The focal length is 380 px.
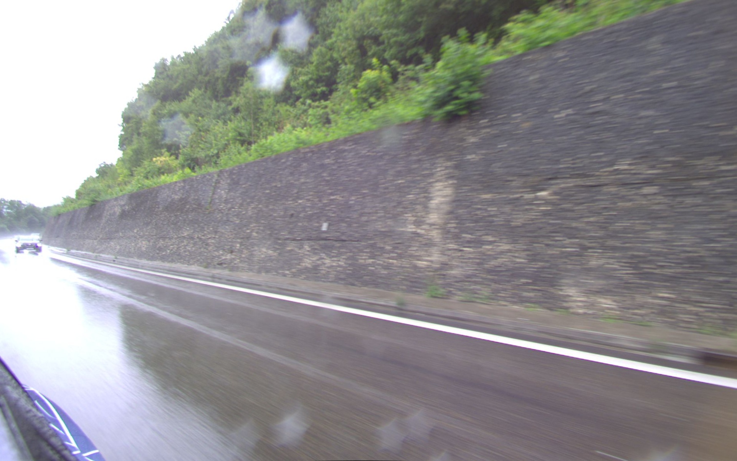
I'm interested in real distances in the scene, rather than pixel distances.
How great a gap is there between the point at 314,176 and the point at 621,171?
26.4ft

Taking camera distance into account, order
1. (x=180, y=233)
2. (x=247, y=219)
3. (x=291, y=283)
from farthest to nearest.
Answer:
(x=180, y=233) > (x=247, y=219) > (x=291, y=283)

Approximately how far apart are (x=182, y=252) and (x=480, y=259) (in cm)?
1400

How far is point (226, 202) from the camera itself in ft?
50.6

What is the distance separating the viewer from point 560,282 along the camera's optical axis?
6.36 metres

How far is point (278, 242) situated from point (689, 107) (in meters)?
10.2

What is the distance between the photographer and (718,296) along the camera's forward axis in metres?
4.97

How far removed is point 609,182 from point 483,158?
2.39m

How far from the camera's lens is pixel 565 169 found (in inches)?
267

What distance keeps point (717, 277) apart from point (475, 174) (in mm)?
4125

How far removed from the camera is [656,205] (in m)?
5.73

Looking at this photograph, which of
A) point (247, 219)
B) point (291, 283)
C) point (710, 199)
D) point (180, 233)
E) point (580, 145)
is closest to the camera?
point (710, 199)

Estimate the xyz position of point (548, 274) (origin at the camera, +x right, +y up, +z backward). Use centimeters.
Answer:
(316, -75, -650)

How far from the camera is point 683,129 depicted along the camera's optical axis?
575 centimetres

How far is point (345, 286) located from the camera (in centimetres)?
956

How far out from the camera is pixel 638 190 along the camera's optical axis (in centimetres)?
597

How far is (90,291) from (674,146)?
43.5 ft

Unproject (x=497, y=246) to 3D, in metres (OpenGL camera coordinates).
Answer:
(2.53, -0.31, -7.19)

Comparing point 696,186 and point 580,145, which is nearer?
point 696,186

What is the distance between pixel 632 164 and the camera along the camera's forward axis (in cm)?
608

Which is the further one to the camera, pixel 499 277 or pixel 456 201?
pixel 456 201

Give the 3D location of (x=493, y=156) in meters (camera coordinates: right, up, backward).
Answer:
(2.68, 1.45, -7.87)

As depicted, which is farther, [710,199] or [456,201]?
[456,201]
